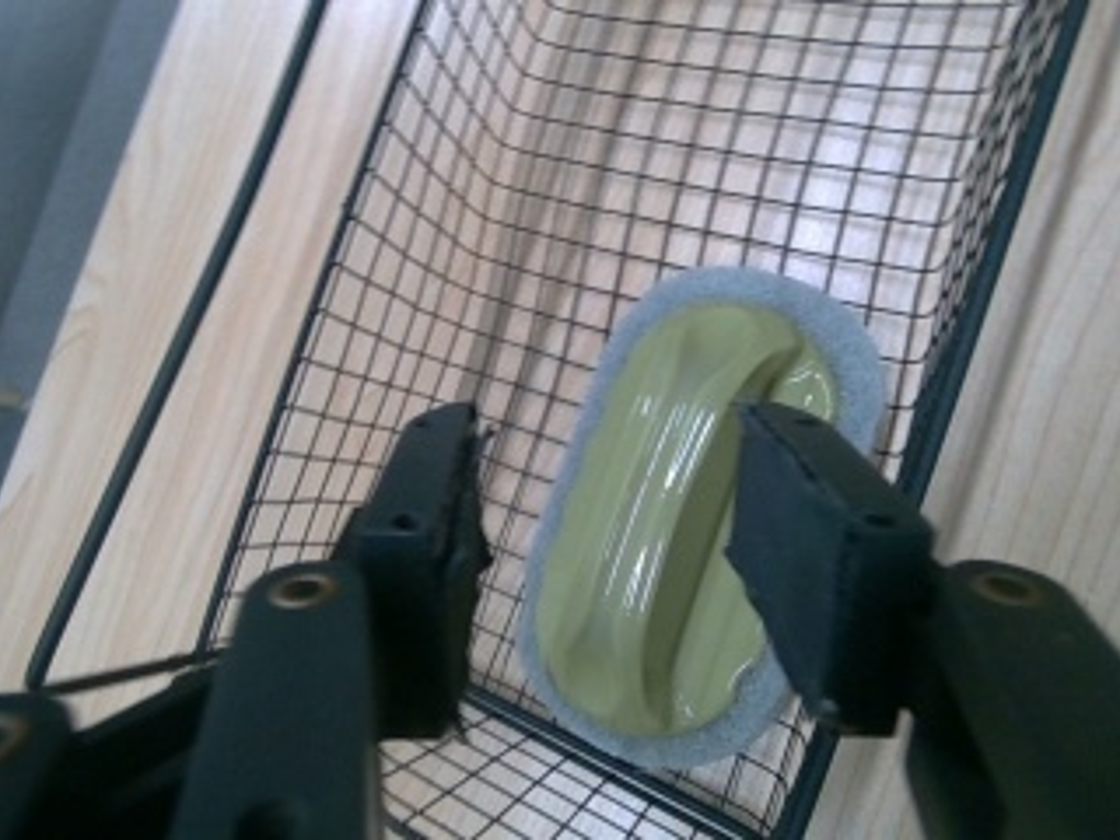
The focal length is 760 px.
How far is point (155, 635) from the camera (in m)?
0.31
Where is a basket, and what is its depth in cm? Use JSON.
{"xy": [617, 145], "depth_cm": 25.2}
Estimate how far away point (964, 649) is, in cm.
6.4
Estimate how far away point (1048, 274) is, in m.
0.20
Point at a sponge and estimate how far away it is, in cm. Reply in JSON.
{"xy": [649, 656], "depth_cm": 18.2}
